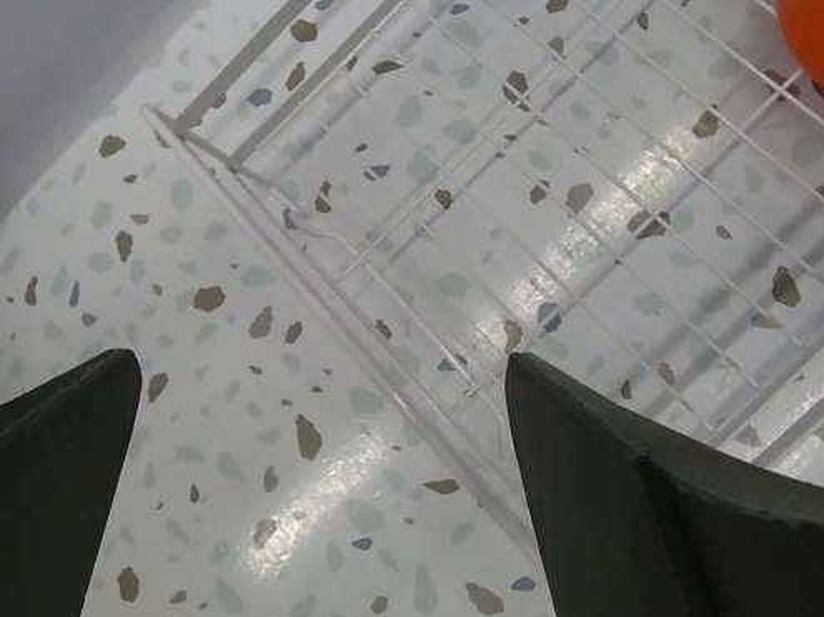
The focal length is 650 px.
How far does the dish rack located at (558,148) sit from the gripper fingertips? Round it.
Around 0.26m
